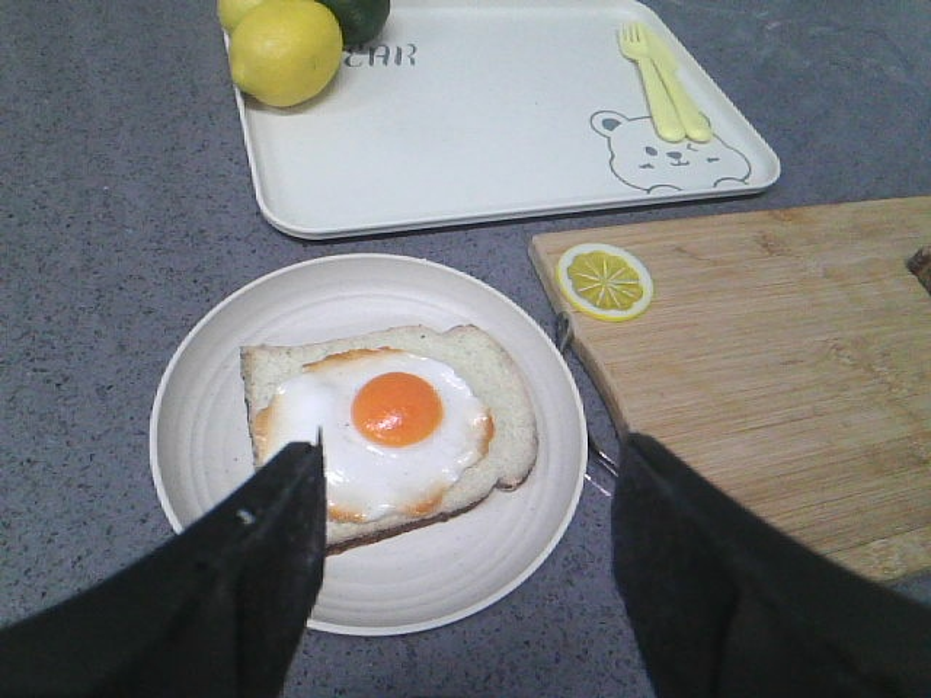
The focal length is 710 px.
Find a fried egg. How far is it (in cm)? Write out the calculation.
Location: (402, 422)
Opposite edges: (303, 366), (442, 494)
Size in pixels = sqrt((442 - 303)^2 + (494 - 366)^2) = 189 px
True size ≈ 9.0 cm
Depth = focal length * true size / size in pixels = 710 * 9.0 / 189 = 33.8 cm
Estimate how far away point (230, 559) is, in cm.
7.9
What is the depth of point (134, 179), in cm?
43.5
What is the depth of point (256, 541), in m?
0.084
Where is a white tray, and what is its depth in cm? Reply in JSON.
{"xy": [460, 119], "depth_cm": 52.8}
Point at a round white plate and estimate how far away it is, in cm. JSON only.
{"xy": [428, 578], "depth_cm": 30.9}
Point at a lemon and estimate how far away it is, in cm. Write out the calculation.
Location: (602, 279)
Opposite edges: (557, 282), (652, 282)
Size in pixels = 652 - 557 = 95 px
True size ≈ 5.9 cm
Depth = focal length * true size / size in pixels = 710 * 5.9 / 95 = 44.1 cm
